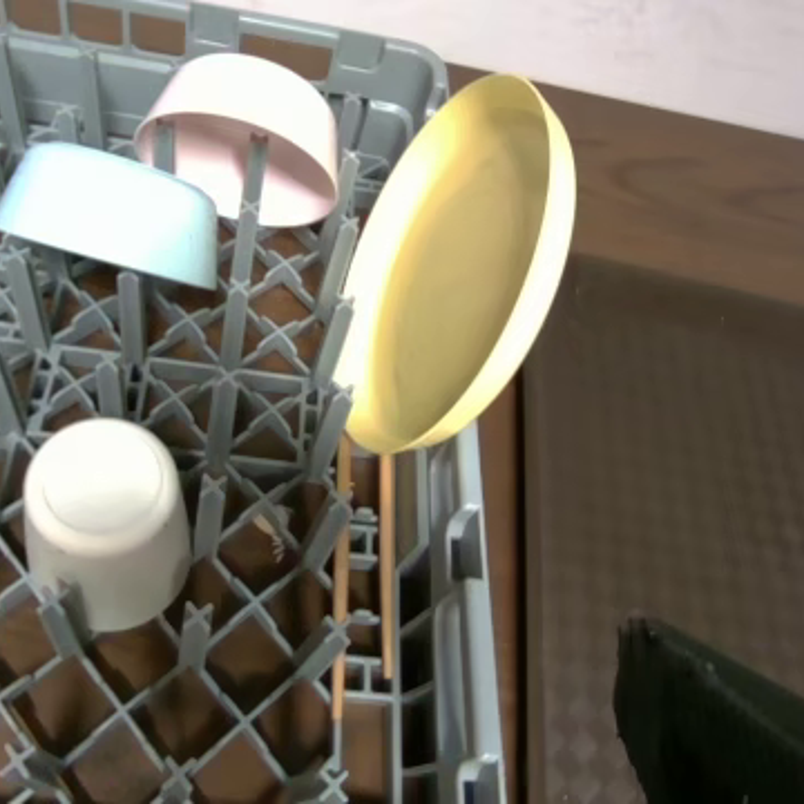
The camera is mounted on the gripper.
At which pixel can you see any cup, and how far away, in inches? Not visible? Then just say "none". (x=108, y=525), 10.4 in
